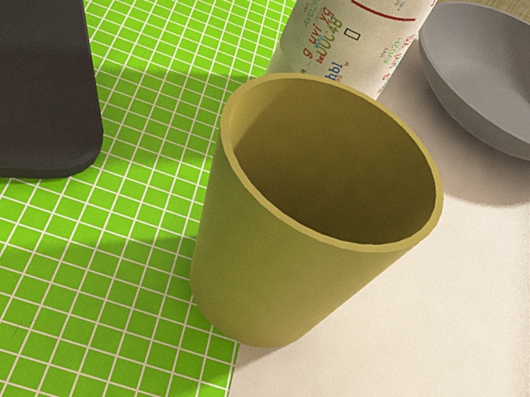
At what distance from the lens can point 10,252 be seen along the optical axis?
0.879 ft

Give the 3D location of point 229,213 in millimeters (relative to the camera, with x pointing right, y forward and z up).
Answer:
(-12, 228, -5)

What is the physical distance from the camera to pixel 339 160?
0.928 feet

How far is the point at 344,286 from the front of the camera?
23.5cm

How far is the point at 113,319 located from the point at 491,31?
0.351 meters

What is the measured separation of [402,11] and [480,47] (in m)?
0.202

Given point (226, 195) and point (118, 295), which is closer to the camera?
point (226, 195)

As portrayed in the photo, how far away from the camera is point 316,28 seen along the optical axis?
0.323m

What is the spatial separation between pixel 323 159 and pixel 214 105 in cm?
10.2

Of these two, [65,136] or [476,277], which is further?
[476,277]

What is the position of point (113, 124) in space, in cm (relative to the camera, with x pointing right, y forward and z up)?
(-7.3, 33.2, 3.6)

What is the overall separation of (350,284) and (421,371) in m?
0.088

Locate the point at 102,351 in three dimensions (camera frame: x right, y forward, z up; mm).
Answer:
(-60, 254, -57)

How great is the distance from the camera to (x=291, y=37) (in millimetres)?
340

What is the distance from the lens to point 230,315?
264 millimetres

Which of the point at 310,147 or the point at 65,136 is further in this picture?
the point at 65,136

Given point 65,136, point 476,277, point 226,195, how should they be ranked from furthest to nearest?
point 476,277
point 65,136
point 226,195

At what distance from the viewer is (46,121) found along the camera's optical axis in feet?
1.001

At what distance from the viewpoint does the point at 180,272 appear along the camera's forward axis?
290mm

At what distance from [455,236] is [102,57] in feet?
0.685

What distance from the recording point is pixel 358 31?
31.4 centimetres

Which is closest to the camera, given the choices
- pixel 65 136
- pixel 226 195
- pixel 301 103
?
pixel 226 195

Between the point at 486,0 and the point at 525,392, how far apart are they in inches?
23.29
